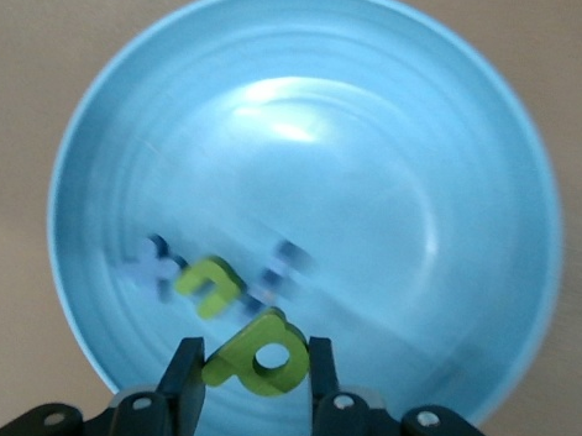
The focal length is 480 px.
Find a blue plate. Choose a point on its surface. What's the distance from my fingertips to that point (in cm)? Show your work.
Where the fingertips would meet: pixel (254, 382), depth ≈ 16.4 cm
Blue plate: pixel (309, 115), depth ≈ 19.5 cm
Forward = object depth - fingertip depth = 19.5 - 16.4 = 3.1 cm
Right of the fingertips ≈ 2.1 cm
Down from the fingertips ≈ -9.7 cm
Straight-line distance = √(forward² + right² + down²) = √(3.1² + 2.1² + (-9.7)²) = 10.4 cm
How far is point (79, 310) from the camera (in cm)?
20.5
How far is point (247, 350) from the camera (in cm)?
14.6
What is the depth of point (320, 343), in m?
0.15
